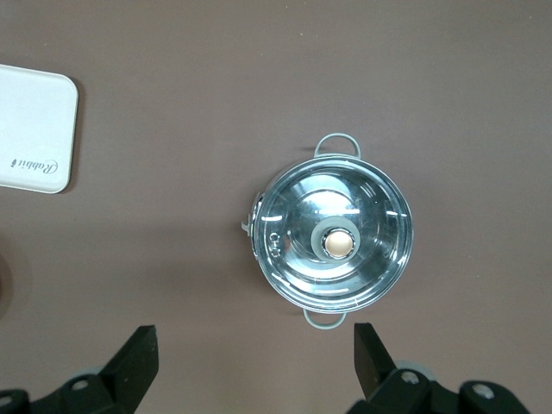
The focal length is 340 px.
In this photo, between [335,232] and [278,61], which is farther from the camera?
[278,61]

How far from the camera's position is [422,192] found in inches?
24.79

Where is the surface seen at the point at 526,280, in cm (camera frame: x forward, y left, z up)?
(64.4, -48.4, -14.1)

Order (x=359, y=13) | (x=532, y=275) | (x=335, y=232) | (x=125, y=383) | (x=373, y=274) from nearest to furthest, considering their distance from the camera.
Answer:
(x=125, y=383)
(x=335, y=232)
(x=373, y=274)
(x=359, y=13)
(x=532, y=275)

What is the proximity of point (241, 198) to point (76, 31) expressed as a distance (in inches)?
16.95

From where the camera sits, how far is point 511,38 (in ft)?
1.974

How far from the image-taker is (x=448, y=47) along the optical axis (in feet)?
1.983

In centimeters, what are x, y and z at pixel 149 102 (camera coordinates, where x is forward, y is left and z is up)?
(61.7, 23.9, 19.7)

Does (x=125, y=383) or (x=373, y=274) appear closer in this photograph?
(x=125, y=383)

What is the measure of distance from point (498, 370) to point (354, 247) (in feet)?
1.562

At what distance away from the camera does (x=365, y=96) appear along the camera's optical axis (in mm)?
613

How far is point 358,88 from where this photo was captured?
0.612 metres

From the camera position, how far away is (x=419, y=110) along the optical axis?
0.615 meters

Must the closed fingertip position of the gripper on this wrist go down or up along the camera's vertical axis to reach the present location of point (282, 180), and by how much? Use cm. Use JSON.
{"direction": "up", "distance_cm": 10.2}

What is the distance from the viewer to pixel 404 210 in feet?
1.692

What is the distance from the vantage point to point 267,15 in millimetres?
601

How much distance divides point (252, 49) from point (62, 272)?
562mm

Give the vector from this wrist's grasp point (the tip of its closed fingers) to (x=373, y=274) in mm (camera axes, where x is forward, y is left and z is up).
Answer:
(380, -167, -49)

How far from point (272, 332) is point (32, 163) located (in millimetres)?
561

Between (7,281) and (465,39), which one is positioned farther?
(7,281)

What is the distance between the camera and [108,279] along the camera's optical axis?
2.133 feet

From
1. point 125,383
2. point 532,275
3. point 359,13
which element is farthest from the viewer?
point 532,275

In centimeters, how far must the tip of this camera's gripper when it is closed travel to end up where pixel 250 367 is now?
56.7

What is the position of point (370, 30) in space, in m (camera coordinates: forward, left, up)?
(0.603, -0.168, 0.324)

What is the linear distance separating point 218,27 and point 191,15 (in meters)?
0.053

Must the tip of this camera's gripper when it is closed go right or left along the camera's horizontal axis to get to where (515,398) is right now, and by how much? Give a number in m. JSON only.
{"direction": "right", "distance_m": 0.078}

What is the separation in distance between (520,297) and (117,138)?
83.5 cm
